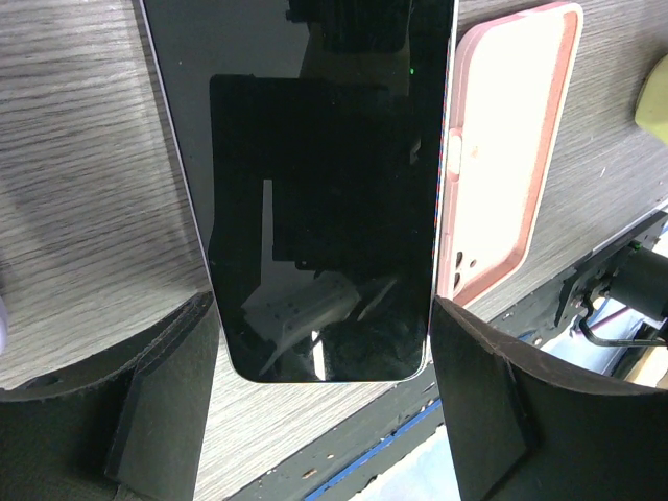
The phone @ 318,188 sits 4.7 cm from the gripper's fingertips.
